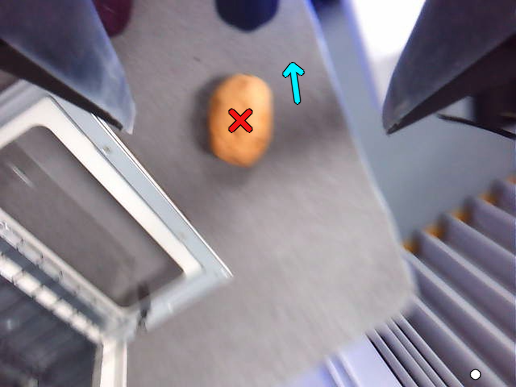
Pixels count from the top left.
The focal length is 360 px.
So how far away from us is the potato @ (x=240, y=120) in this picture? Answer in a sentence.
The potato @ (x=240, y=120) sits about 13.8 inches away.
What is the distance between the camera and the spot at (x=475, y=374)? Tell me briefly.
43.1 inches or so.
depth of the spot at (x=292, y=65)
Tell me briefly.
Roughly 15.6 inches from the viewpoint.
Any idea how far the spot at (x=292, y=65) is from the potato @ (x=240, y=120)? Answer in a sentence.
I'd say 3.9 inches.
